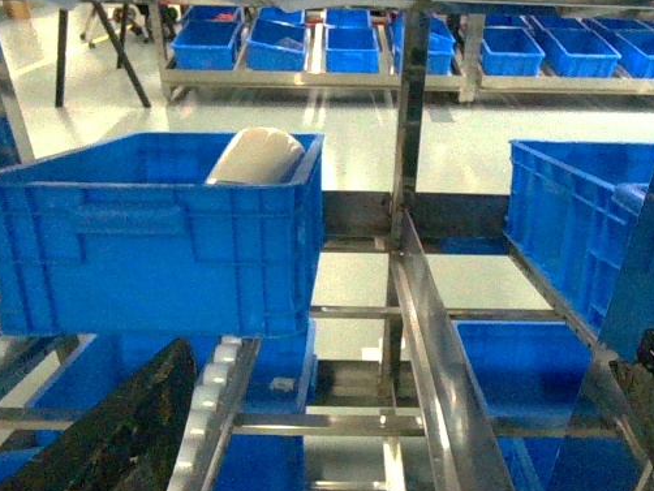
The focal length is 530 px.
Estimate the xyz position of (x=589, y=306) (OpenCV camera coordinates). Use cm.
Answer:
(28.6, 6.7, 55.2)

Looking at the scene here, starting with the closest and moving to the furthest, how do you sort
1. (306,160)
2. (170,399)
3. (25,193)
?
(170,399), (25,193), (306,160)

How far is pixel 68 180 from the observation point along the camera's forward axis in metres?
0.703

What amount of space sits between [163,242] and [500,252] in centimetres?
59.7

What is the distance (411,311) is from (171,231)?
28.8 cm

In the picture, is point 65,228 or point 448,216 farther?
point 448,216

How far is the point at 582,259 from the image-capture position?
57.7cm

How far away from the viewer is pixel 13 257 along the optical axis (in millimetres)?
533

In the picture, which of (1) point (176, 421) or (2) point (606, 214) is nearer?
(1) point (176, 421)

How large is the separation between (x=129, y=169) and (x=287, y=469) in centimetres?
52.6

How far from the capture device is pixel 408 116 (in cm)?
82.1

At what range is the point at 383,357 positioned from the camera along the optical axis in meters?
1.096

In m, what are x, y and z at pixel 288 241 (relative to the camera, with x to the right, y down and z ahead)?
(-0.037, -0.004, 0.521)

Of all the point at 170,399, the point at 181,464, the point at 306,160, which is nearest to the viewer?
the point at 170,399

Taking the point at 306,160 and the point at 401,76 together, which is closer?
the point at 306,160

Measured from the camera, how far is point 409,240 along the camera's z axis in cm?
78.4

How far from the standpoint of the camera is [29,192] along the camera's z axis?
0.510 meters

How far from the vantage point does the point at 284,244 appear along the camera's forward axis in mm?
522

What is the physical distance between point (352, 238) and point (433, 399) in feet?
1.634

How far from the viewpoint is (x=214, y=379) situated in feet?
1.663

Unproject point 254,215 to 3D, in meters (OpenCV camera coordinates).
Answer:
(-0.068, -0.029, 0.508)

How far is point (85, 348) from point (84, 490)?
1021 millimetres

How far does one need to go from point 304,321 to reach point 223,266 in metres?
0.113
